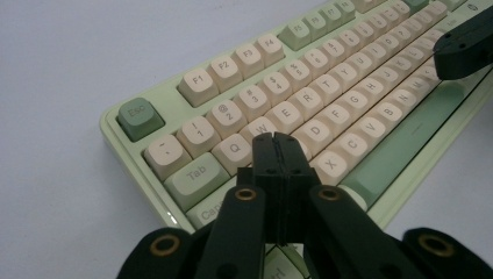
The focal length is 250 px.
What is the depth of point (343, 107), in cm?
15.5
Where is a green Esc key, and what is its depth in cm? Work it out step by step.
Position in the image: (138, 119)
Edge pixels: (128, 102), (148, 132)
Size in the image = √((148 - 128)² + (132 - 102)²) = 36 px
Physical size ≈ 1.8 cm
Depth = focal length · physical size / size in the image = 250 · 1.8 / 36 = 12.5 cm
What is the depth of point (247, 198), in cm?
6.9
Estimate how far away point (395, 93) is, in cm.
16.4
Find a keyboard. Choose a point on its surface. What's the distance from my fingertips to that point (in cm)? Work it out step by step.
Where the fingertips would meet: pixel (268, 156), depth ≈ 11.4 cm
Keyboard: pixel (329, 81), depth ≈ 16.1 cm
Forward = object depth - fingertip depth = 16.1 - 11.4 = 4.7 cm
Right of the fingertips ≈ 4.3 cm
Down from the fingertips ≈ -4.5 cm
Distance = √(forward² + right² + down²) = √(4.7² + 4.3² + (-4.5)²) = 7.8 cm
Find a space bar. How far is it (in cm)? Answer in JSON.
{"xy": [369, 179], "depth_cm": 12.9}
